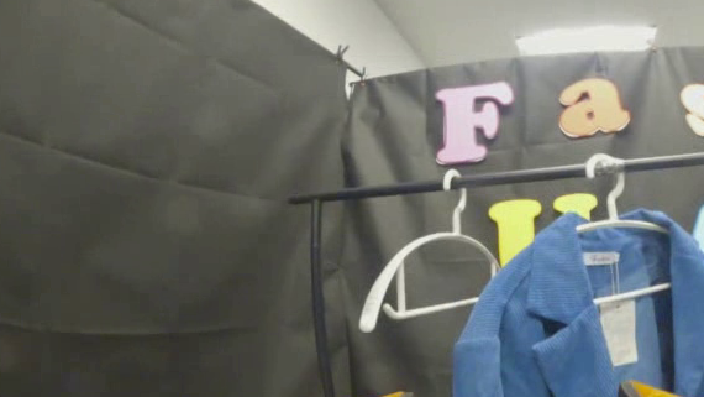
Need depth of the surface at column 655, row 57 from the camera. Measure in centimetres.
about 96.6 centimetres

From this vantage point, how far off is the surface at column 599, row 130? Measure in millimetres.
about 1070 millimetres

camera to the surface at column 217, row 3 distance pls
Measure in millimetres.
about 1135 millimetres

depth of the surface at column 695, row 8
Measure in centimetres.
about 155.6 centimetres

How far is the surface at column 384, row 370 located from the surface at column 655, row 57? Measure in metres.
about 1.532 metres

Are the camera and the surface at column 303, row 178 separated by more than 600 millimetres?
yes

